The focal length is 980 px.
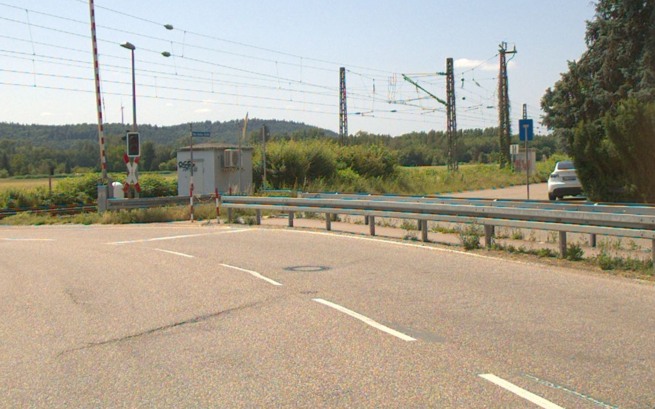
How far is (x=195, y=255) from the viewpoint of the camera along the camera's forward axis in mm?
17748

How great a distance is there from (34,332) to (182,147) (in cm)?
2780

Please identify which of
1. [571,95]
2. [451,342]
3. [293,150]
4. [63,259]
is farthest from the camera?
[293,150]

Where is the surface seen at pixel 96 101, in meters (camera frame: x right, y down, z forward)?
(-7.61, -3.22, 31.99)

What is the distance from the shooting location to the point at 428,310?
35.1ft

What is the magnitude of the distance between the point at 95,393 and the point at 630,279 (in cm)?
826

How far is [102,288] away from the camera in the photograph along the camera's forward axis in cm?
1326

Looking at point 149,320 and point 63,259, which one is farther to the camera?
point 63,259

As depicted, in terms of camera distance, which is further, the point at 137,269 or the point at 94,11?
the point at 94,11

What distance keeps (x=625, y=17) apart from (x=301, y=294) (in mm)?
20755

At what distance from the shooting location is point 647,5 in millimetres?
28901

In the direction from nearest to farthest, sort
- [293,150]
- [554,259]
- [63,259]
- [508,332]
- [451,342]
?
[451,342] → [508,332] → [554,259] → [63,259] → [293,150]

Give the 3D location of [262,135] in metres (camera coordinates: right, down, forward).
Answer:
(-2.38, -2.39, 35.52)

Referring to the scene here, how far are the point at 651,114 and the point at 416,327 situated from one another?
58.9ft

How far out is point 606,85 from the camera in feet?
94.5

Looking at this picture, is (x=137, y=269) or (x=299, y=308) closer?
(x=299, y=308)

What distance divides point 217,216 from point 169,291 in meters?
18.9

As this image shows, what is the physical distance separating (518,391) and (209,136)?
25920mm

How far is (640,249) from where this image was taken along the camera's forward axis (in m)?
16.5

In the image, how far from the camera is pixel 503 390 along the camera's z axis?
6823mm

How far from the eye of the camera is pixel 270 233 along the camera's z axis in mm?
22387

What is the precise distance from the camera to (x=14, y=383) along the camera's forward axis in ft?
23.6

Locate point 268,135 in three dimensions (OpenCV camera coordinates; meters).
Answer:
(-2.14, -2.38, 35.33)
